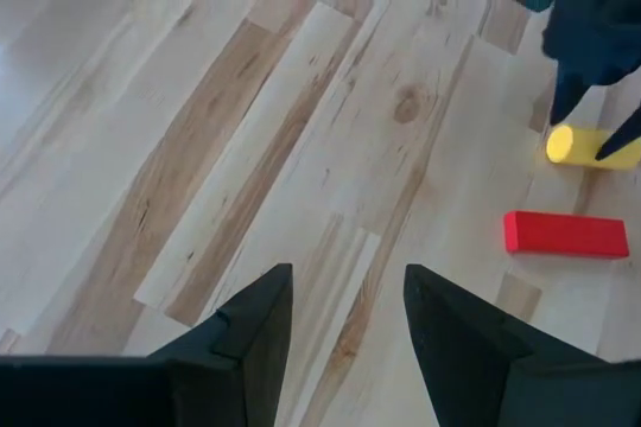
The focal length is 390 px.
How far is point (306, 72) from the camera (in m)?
0.310
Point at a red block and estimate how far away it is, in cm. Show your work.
Location: (539, 233)
Edge pixels: (505, 231), (626, 238)
Size in pixels = √((626 − 505)² + (238 − 231)²) = 121 px
Real size ≈ 9.3 cm
Distance from the camera = focal length × real size / size in pixels = 390 × 9.3 / 121 = 30.0 cm
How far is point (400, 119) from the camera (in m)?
0.309
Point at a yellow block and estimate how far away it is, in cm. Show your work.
Location: (573, 144)
Edge pixels: (592, 167), (597, 130)
Size in pixels = √((597 − 592)² + (167 − 130)²) = 37 px
Real size ≈ 2.8 cm
Distance from the camera = focal length × real size / size in pixels = 390 × 2.8 / 37 = 29.5 cm
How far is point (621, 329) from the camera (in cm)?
28.3
